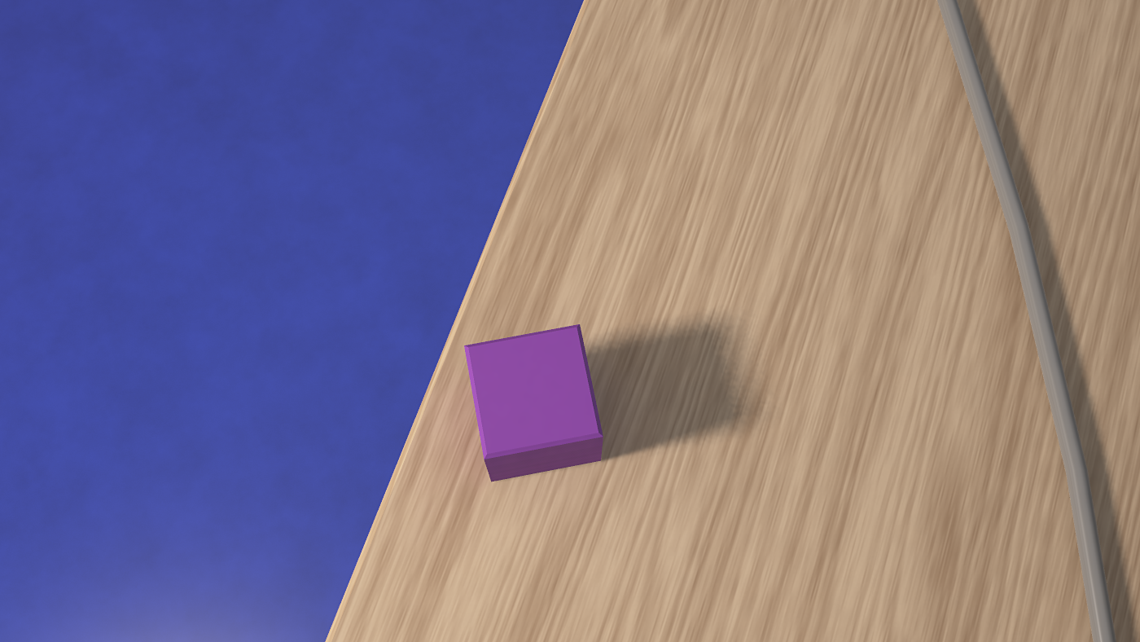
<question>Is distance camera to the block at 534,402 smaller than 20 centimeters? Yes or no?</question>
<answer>No</answer>
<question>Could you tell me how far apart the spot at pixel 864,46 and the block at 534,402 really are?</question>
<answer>About 16.0 centimeters</answer>
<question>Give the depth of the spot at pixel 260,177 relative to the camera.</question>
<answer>About 131.6 centimeters</answer>
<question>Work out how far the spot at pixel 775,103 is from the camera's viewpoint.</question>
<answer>About 37.0 centimeters</answer>
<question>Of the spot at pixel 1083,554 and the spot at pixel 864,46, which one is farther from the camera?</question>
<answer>The spot at pixel 864,46</answer>
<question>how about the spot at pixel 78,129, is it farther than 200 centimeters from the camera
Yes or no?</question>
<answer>No</answer>
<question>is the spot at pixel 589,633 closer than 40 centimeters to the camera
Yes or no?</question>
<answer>Yes</answer>
